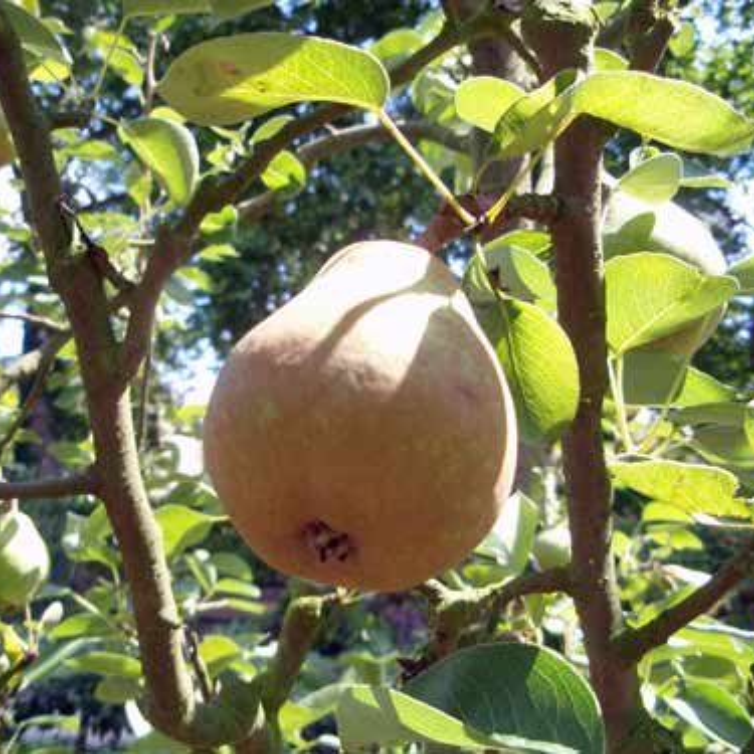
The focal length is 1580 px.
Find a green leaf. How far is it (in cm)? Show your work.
Location: (634, 113)
Edges: (501, 119), (752, 121)
Size in pixels = √((752 - 501)² + (121 - 119)²) = 251 px
Physical size ≈ 6.9 cm
Distance = focal length · physical size / size in pixels = 1580 · 6.9 / 251 = 43.4 cm
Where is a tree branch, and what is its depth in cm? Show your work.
Location: (240, 181)
Edges: (119, 379), (493, 13)
Size in pixels = √((493 - 119)² + (379 - 13)²) = 523 px
Physical size ≈ 16.6 cm
Distance = focal length · physical size / size in pixels = 1580 · 16.6 / 523 = 50.1 cm
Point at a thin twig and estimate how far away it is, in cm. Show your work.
Location: (682, 612)
Edges: (620, 656), (752, 557)
Size in pixels = √((752 - 620)² + (656 - 557)²) = 165 px
Physical size ≈ 4.9 cm
Distance = focal length · physical size / size in pixels = 1580 · 4.9 / 165 = 46.9 cm
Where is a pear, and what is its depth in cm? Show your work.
Location: (364, 427)
Edges: (332, 584), (401, 246)
Size in pixels = √((401 - 332)² + (584 - 246)²) = 345 px
Physical size ≈ 9.1 cm
Distance = focal length · physical size / size in pixels = 1580 · 9.1 / 345 = 41.7 cm
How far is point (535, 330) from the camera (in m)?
0.47
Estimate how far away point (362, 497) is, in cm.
40.5
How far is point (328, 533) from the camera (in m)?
0.42
